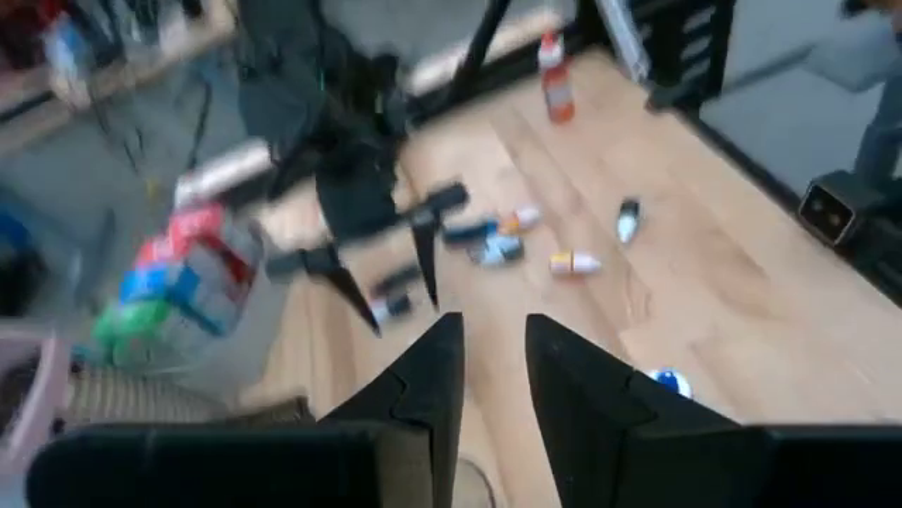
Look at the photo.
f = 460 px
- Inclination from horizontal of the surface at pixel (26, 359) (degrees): 81
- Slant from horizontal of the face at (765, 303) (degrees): 0
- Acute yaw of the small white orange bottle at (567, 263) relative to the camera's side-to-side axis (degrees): 9
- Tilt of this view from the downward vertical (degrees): 43
